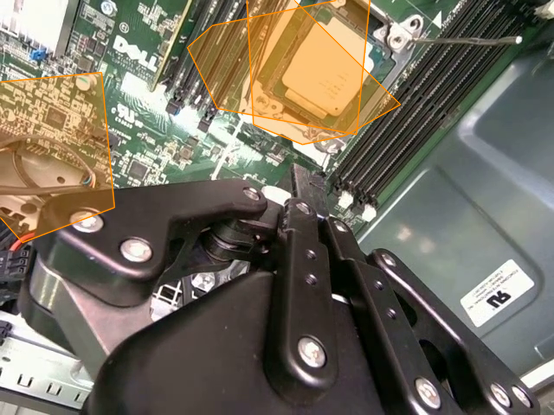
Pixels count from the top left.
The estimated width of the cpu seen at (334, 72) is 4.2 centimeters.
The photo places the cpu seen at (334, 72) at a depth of 19.7 centimeters.
